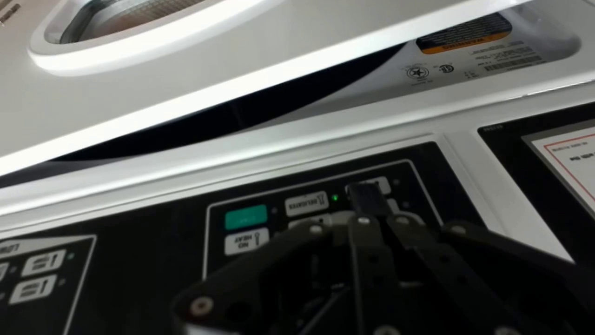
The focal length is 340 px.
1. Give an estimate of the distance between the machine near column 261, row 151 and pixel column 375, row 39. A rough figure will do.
roughly 100 mm
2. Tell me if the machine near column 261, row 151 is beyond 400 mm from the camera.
no
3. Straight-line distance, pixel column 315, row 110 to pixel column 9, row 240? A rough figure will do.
roughly 219 mm
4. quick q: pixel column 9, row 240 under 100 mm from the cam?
no
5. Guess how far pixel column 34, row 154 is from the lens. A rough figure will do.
roughly 233 mm
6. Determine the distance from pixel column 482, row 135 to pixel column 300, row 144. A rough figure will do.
roughly 112 mm
